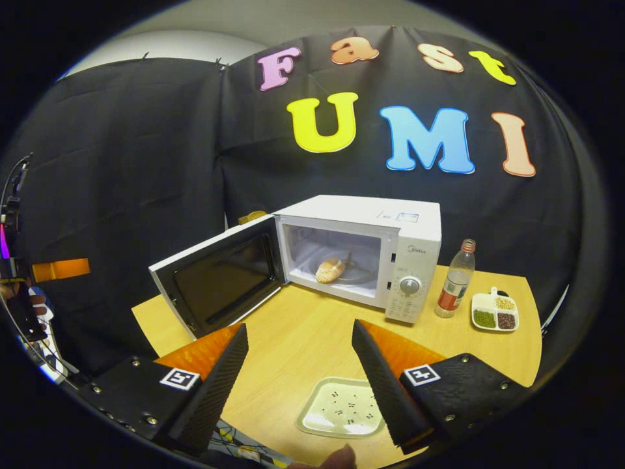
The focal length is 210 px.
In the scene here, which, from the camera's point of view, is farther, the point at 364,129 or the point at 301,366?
the point at 364,129

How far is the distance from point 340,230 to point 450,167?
1.673ft

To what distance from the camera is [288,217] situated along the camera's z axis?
0.53 m

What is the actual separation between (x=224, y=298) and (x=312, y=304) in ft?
0.75

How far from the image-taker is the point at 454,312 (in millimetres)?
386

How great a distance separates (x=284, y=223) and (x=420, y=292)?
0.38m

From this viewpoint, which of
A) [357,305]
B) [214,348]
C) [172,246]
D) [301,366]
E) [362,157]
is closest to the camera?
[214,348]

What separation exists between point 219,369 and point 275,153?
0.97m

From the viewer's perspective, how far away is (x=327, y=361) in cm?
33.4

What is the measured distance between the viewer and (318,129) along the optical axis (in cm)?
77.1

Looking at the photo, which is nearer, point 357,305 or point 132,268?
point 357,305

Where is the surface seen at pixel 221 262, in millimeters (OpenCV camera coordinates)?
(-192, 67, 401)

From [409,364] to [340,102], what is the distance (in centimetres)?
91.8

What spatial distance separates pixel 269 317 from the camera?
476 mm

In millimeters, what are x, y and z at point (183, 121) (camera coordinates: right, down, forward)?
(-708, -738, 834)

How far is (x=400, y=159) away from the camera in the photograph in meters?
0.66

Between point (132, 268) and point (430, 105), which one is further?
point (132, 268)

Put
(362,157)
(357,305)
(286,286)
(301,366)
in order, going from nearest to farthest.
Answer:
(301,366) < (357,305) < (286,286) < (362,157)

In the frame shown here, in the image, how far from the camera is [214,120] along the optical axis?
913 millimetres

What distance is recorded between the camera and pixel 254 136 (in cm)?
90.0

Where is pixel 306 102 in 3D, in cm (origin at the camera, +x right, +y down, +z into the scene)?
(-1.5, -66.5, 74.4)

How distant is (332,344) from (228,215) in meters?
0.90

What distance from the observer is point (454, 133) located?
0.52m
